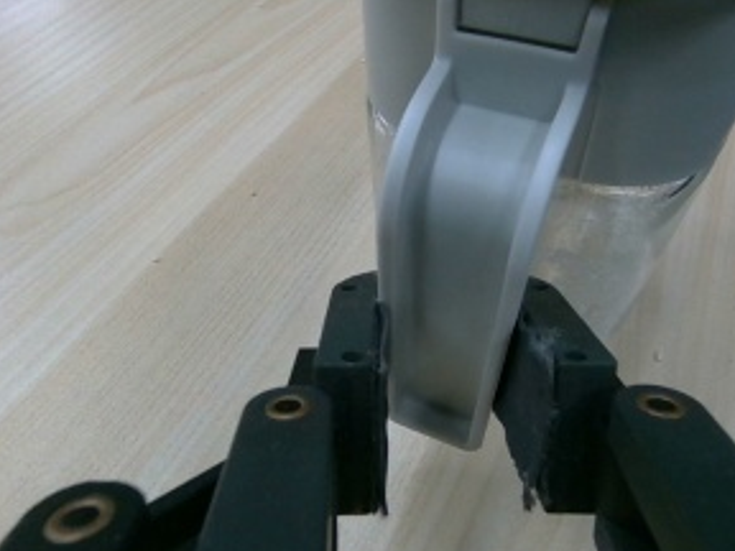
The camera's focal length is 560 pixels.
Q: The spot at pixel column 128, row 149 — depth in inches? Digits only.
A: 8.7
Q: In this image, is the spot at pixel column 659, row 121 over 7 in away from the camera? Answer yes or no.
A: no
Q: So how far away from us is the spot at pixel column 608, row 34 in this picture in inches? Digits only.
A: 2.5
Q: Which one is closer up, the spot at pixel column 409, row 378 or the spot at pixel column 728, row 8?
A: spot at pixel column 728, row 8
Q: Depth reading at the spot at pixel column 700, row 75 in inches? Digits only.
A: 3.2
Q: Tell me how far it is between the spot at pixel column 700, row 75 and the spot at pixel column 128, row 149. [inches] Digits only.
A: 7.9
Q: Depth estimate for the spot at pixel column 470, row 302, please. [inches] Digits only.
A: 3.1
